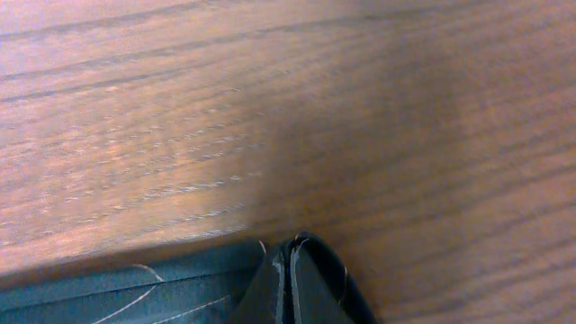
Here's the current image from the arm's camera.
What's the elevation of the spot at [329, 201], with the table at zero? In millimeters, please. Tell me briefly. The spot at [329, 201] is 0 mm above the table.
